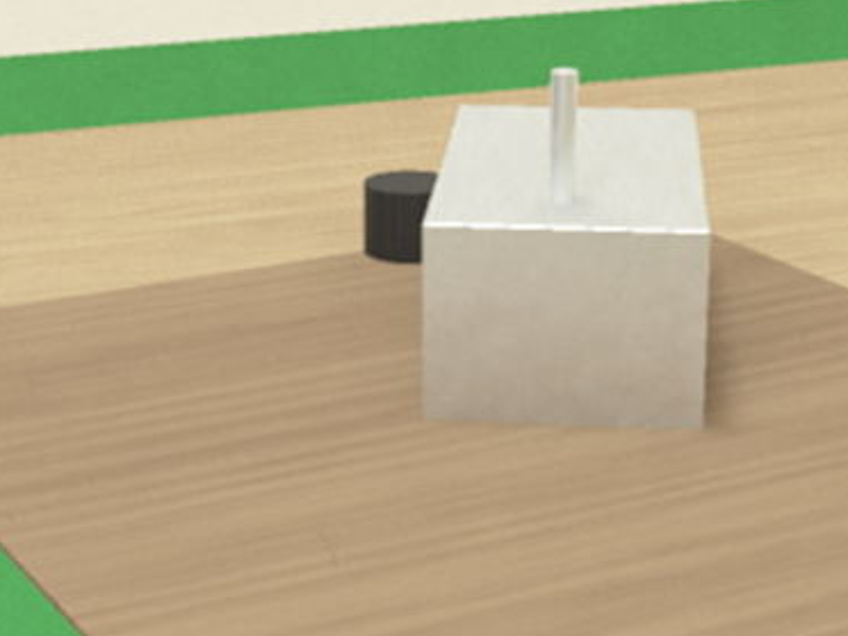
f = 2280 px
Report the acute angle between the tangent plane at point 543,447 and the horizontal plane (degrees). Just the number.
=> 0
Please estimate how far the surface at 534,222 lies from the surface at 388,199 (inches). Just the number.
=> 7
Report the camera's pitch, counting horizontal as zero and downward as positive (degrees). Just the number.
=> 18
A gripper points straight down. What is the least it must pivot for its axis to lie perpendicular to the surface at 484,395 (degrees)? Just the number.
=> 90
